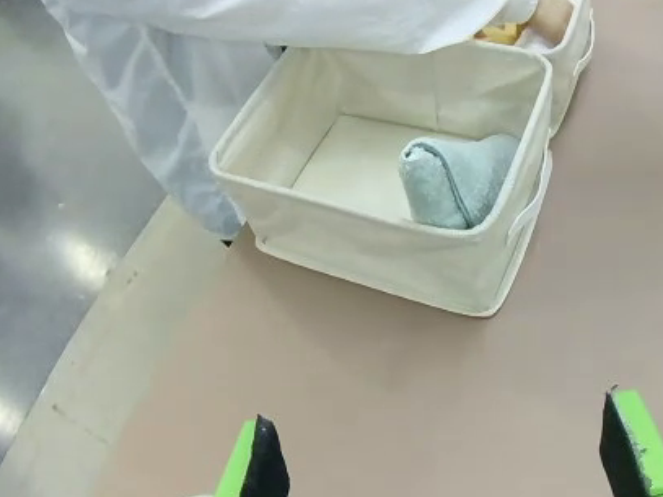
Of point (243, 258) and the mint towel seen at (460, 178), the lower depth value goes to the mint towel seen at (460, 178).
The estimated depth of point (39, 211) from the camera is 2190 millimeters.
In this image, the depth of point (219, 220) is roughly 825 millimeters.
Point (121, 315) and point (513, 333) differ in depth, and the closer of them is point (513, 333).
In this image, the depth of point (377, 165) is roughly 667 millimeters.
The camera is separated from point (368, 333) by 561 millimeters.
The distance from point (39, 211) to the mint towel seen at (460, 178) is 2154 millimeters.
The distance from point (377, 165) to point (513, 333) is 254 millimeters.
